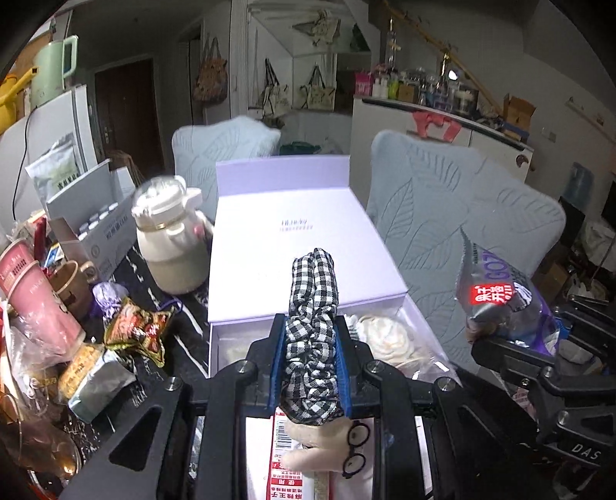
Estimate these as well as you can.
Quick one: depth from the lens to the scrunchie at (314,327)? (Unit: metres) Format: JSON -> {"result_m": 0.105}
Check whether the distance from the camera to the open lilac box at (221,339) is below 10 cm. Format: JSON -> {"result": false}
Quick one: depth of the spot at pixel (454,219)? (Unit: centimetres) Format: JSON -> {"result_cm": 39.9}
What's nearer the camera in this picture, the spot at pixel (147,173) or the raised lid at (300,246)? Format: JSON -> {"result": "raised lid at (300,246)"}
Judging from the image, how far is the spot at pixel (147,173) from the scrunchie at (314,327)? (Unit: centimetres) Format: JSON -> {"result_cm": 380.9}
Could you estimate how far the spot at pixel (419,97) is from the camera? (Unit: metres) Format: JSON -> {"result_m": 1.077}
